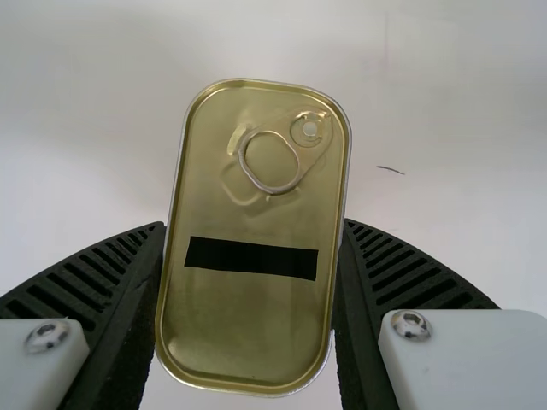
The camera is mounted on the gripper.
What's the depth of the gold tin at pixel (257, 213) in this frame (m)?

Estimated at 0.114 metres.

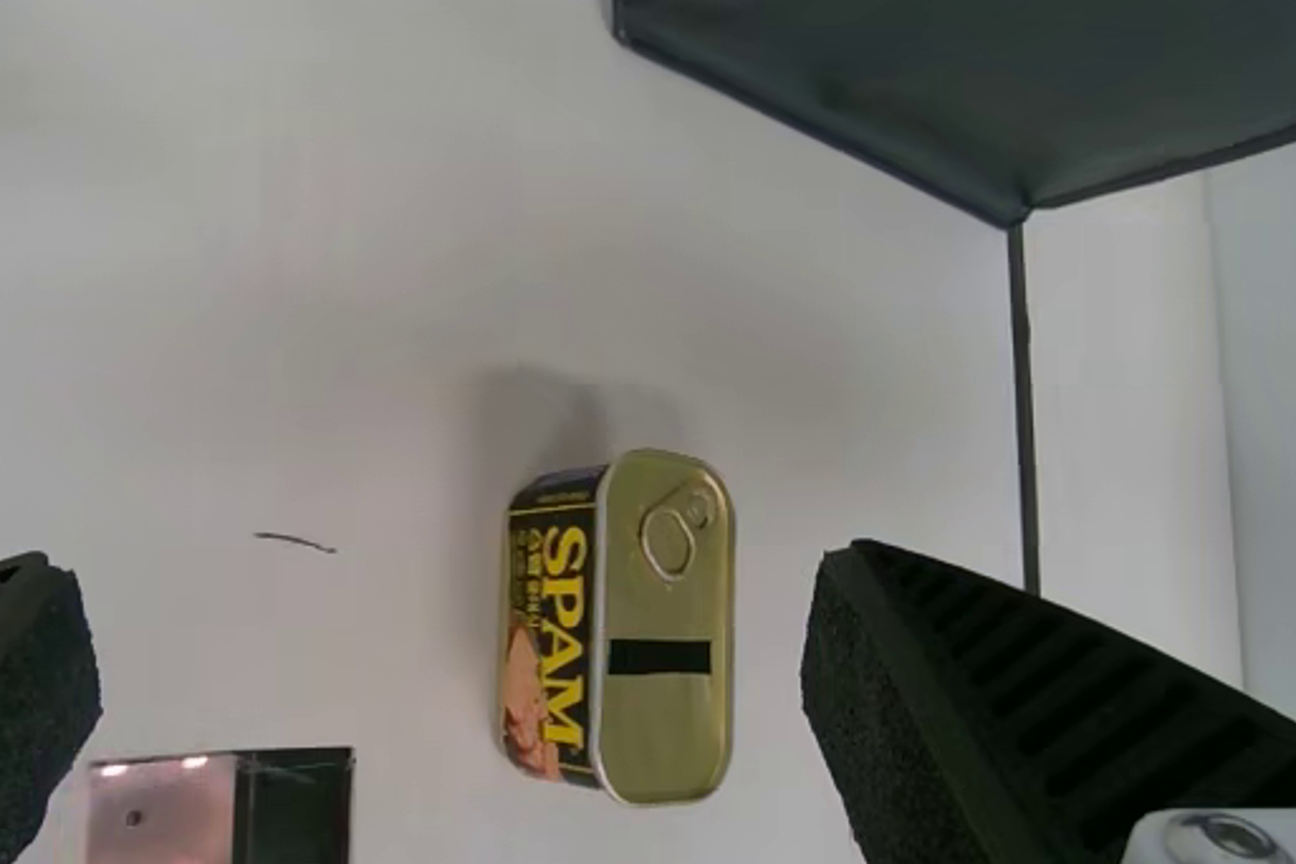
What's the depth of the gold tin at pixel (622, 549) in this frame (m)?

Estimated at 0.269 metres.

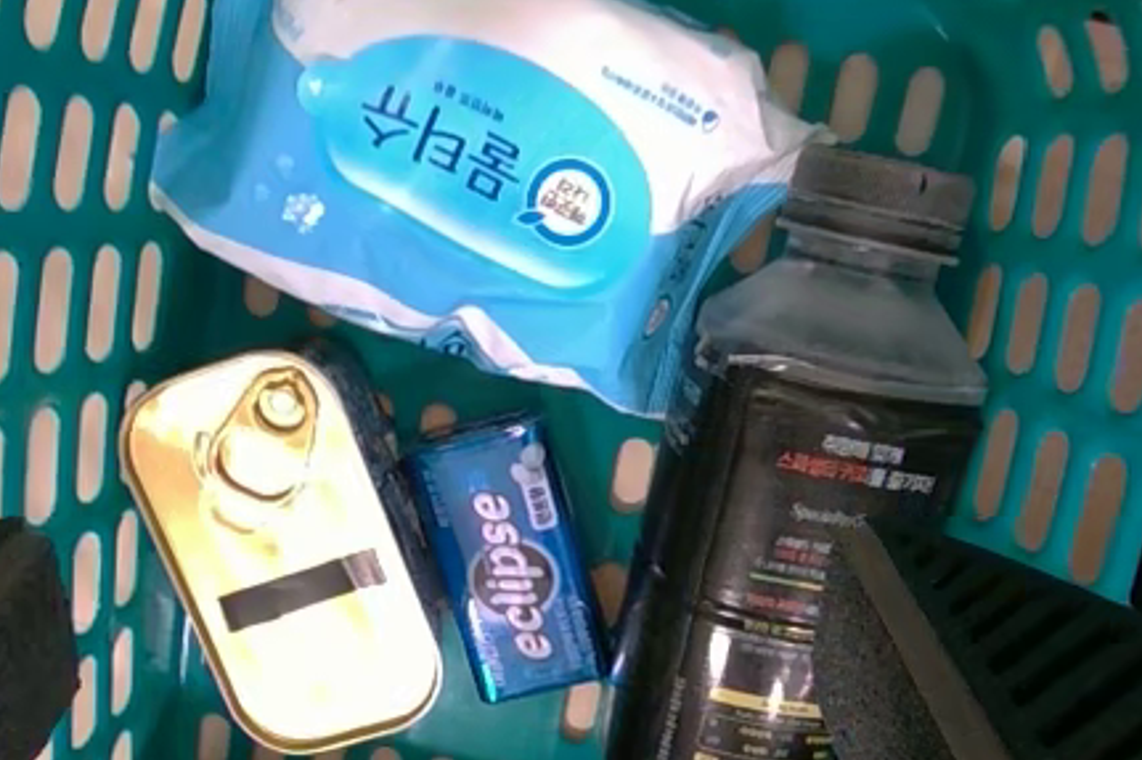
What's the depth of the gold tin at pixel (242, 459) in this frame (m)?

Estimated at 0.246 metres.

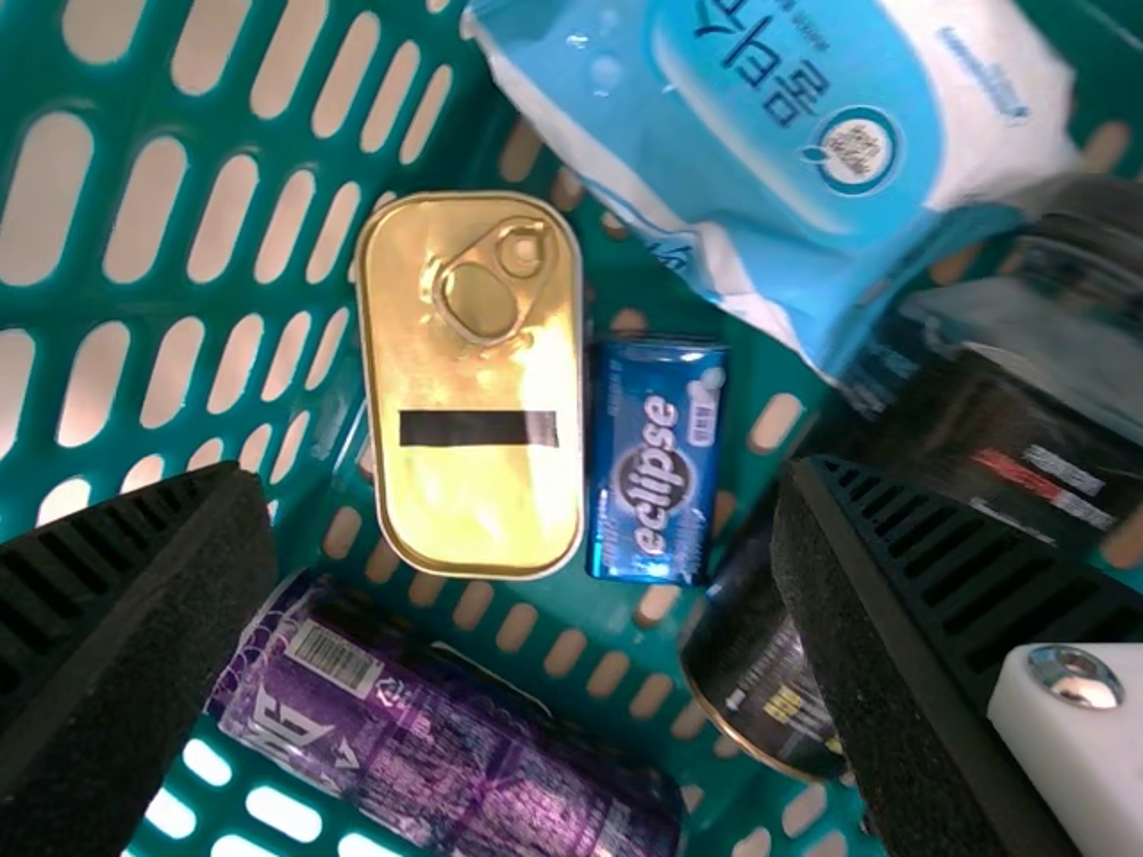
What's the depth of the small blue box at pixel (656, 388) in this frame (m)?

Estimated at 0.199 metres.

